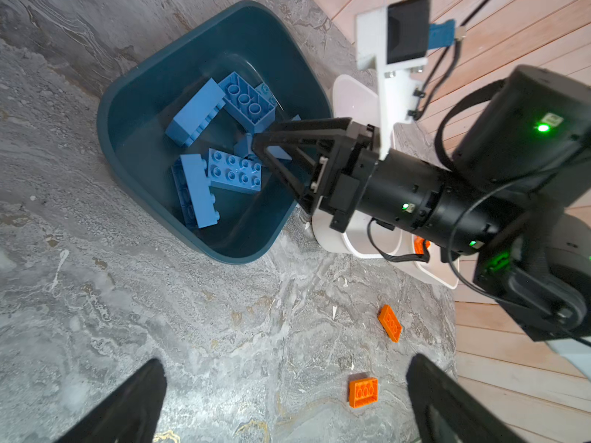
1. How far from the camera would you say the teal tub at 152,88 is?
roughly 8.1 inches
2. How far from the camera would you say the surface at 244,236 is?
roughly 10.6 inches
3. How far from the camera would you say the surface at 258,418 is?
roughly 10.8 inches
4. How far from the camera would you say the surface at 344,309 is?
roughly 15.6 inches
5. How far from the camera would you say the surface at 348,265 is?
roughly 16.4 inches
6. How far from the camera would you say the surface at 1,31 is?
roughly 6.9 inches
